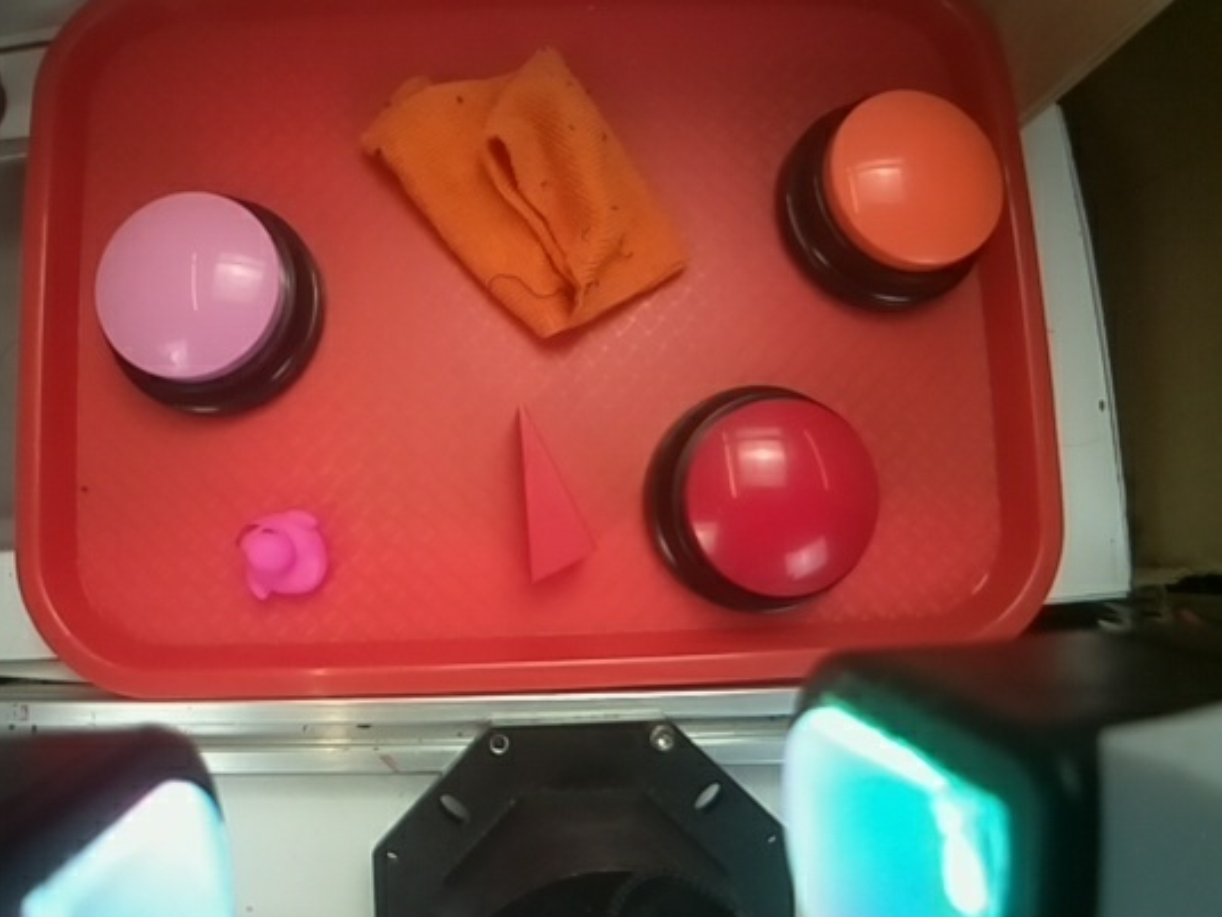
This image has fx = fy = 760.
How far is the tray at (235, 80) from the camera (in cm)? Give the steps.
True size ≈ 40.0 cm
Edge pixels: (23, 330), (1040, 310)
Size in pixels = √((1040 - 23)² + (330 - 310)²) = 1017 px
Depth = focal length × true size / size in pixels = 760 × 40.0 / 1017 = 29.9 cm
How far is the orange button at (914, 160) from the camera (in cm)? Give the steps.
True size ≈ 6.8 cm
Edge pixels: (914, 92), (914, 270)
Size in pixels = 270 - 92 = 178 px
Depth = focal length × true size / size in pixels = 760 × 6.8 / 178 = 29.0 cm
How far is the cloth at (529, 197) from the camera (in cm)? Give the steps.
True size ≈ 10.8 cm
Edge pixels: (448, 83), (610, 309)
Size in pixels = √((610 - 448)² + (309 - 83)²) = 278 px
Depth = focal length × true size / size in pixels = 760 × 10.8 / 278 = 29.5 cm
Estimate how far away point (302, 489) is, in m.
0.29
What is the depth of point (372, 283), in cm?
29.7
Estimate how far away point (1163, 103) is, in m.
0.27
